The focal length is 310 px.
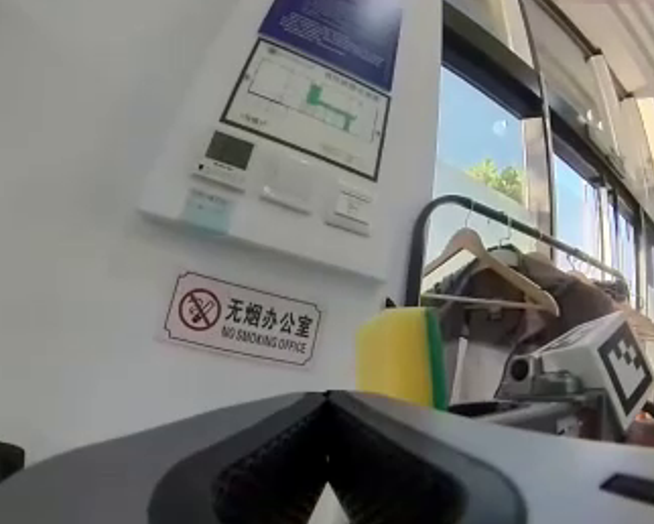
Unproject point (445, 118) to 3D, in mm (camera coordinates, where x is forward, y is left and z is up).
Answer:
(1220, -531, 631)

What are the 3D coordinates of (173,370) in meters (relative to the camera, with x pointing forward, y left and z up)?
(0.445, 0.241, -0.175)

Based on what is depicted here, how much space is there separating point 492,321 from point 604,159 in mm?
2011

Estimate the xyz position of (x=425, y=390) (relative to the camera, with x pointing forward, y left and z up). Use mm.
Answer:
(156, -53, -70)

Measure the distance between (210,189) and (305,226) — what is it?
0.543ft

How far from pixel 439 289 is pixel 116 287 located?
25.59 inches

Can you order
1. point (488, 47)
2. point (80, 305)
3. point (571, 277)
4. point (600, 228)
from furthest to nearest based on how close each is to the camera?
point (600, 228) → point (488, 47) → point (571, 277) → point (80, 305)

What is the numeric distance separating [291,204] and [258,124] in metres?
0.15

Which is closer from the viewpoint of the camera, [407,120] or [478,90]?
[407,120]

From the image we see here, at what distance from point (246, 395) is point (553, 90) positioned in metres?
2.19

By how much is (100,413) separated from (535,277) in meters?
0.83

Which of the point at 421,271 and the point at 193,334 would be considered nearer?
the point at 193,334

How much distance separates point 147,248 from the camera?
1.470 feet

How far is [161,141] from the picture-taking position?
46.0cm

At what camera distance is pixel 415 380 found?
0.16m

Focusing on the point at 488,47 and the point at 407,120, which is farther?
the point at 488,47

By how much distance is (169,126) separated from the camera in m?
0.46

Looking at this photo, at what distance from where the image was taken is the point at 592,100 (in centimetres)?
201.3

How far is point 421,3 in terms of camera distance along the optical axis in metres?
0.72

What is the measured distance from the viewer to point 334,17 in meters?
0.58

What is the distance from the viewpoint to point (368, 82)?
1.947ft

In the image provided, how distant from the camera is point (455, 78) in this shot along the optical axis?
1298 millimetres

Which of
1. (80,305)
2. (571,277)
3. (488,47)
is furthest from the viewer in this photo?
(488,47)
